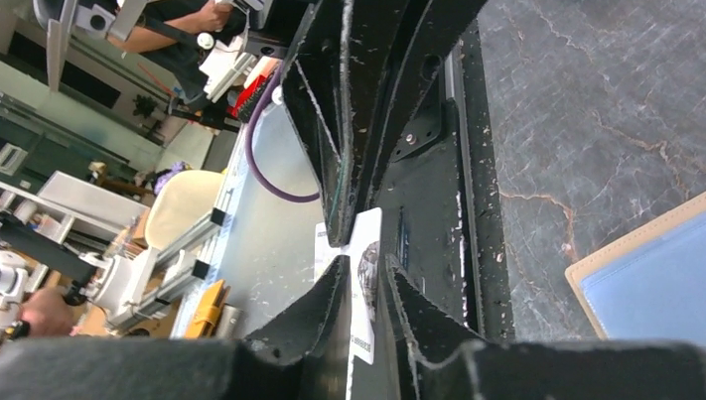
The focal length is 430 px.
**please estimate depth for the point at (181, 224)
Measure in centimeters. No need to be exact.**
139

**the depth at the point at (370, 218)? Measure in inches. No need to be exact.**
7

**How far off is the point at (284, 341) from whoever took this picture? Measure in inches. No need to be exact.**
3

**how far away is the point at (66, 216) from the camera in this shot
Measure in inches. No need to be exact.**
123

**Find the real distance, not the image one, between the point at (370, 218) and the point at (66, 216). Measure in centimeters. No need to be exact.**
360

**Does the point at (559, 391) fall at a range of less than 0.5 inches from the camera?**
no

